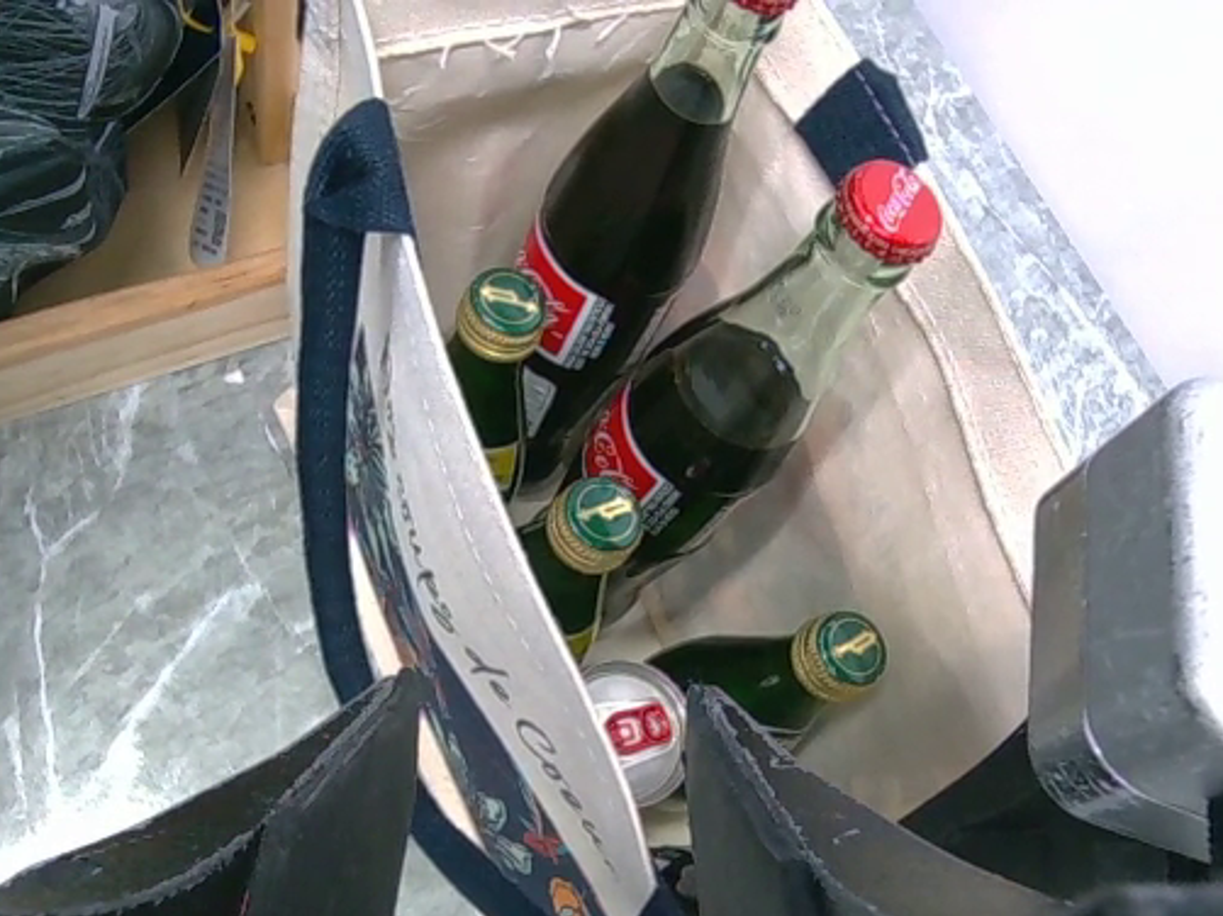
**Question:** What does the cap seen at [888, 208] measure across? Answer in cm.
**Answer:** 2.7

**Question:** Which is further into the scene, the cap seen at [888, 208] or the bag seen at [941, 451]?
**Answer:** bag

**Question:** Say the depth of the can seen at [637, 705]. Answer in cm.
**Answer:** 33.2

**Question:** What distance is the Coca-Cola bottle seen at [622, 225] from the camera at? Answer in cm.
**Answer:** 31.7

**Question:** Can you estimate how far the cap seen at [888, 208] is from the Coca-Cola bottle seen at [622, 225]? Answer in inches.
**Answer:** 4.3

